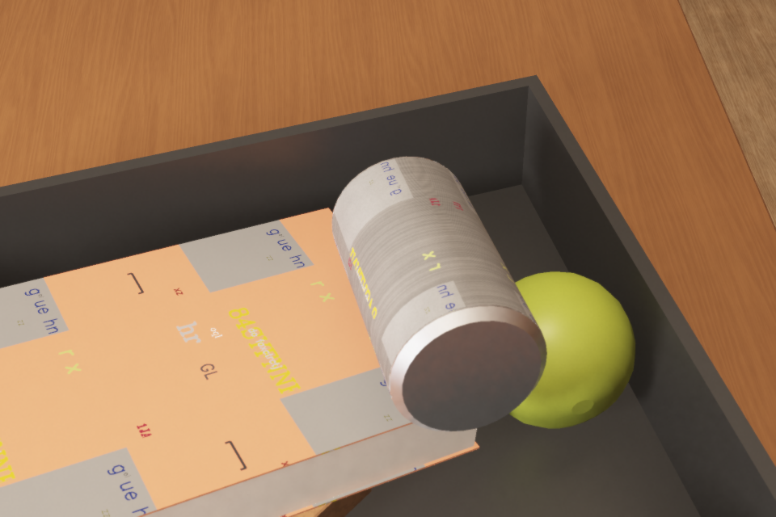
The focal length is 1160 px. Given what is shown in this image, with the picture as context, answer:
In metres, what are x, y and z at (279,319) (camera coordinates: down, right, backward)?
(0.028, -0.050, -0.535)

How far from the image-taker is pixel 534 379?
471 mm

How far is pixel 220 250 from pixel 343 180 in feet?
0.290

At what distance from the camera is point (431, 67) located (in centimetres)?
75.1

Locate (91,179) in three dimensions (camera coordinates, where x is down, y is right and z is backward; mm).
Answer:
(-39, -148, -579)

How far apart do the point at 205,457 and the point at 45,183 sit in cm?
19.0

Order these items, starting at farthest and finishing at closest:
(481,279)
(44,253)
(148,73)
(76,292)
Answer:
(148,73) > (44,253) > (76,292) > (481,279)

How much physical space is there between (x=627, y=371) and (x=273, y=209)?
0.216 m

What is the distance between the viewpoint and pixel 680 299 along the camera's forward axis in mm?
609

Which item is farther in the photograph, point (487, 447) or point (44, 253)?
point (44, 253)

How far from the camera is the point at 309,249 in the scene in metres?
0.580

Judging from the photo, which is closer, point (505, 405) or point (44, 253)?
point (505, 405)

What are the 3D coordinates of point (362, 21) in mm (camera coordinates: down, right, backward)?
(-162, -17, -789)

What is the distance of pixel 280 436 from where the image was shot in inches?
18.71

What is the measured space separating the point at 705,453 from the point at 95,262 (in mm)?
327

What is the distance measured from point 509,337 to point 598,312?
2.89 inches

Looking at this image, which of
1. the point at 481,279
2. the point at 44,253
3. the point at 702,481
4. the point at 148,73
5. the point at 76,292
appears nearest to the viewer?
the point at 481,279

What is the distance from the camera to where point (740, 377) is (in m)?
0.573

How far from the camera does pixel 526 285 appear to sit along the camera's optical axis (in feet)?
1.720

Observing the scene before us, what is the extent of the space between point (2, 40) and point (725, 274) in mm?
499

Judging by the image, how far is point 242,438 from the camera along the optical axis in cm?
47.3

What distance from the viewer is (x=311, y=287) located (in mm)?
555
